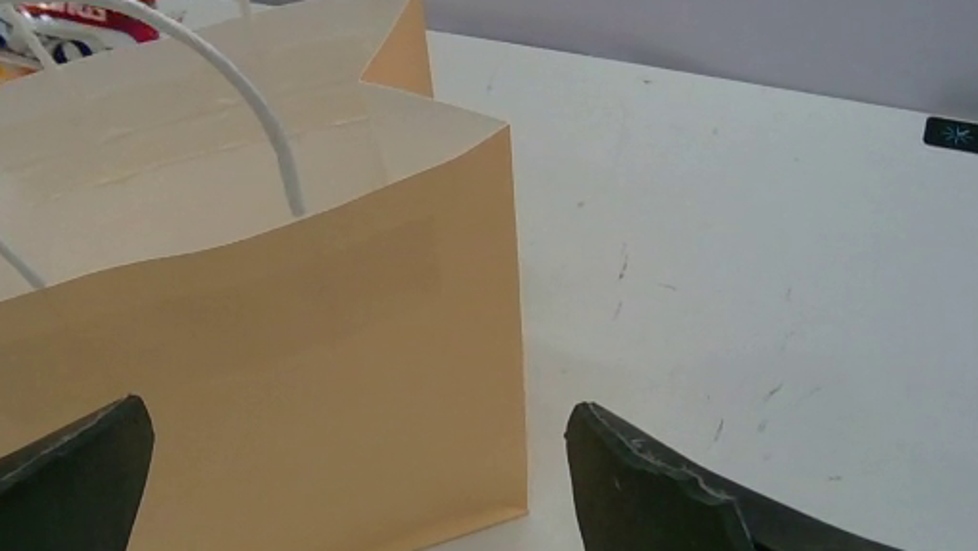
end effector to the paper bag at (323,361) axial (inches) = 3
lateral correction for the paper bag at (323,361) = left
